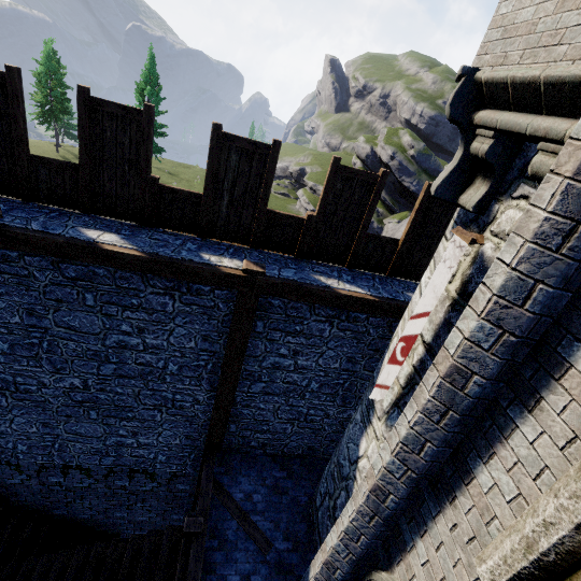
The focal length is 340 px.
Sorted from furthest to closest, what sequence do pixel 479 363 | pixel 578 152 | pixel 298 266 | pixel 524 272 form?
1. pixel 298 266
2. pixel 479 363
3. pixel 524 272
4. pixel 578 152

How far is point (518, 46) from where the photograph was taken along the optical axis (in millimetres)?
3231

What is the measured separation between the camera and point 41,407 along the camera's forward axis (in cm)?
730

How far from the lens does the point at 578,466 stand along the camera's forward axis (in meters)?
2.45

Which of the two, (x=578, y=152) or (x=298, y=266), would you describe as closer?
(x=578, y=152)

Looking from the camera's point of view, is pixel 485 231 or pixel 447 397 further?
pixel 485 231

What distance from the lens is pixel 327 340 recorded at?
22.8 ft

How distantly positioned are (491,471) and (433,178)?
52813mm

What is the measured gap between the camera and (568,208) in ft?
7.89

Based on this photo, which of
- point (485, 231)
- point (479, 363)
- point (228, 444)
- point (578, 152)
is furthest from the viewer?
point (228, 444)

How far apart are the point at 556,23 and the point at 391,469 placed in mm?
4589

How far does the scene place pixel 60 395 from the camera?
7.17m

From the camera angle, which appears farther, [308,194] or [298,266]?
[308,194]

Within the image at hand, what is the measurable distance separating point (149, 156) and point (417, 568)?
22.7 feet

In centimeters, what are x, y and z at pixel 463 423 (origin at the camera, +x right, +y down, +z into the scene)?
(171, 131, 337)

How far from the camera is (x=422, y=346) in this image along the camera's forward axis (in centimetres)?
471

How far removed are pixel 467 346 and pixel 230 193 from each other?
4.75 m

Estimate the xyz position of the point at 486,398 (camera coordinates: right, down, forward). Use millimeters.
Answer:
(1852, 1015, 3197)

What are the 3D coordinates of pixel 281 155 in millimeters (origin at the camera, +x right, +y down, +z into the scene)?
(-1676, -26828, 68274)

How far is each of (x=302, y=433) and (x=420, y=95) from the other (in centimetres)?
7782

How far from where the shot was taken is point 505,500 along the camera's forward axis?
3011 mm

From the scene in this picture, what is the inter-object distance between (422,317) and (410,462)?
1.69 m

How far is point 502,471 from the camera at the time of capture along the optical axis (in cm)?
308
